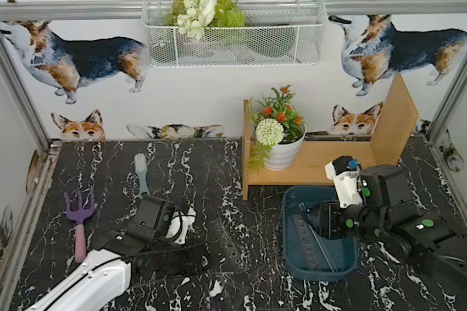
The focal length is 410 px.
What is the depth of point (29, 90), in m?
1.124
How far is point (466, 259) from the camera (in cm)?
53.3
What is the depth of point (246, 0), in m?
0.948
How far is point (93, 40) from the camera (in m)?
1.013
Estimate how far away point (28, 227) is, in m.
1.073
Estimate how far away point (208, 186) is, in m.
1.131
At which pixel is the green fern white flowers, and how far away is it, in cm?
(199, 5), 81.4 cm
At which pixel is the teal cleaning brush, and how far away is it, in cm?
(140, 159), 119.0 cm
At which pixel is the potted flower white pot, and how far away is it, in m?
(279, 132), 0.934 m
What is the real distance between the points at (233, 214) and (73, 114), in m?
0.553
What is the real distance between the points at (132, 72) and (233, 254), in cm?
54.8
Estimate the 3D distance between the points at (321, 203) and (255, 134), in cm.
25.1
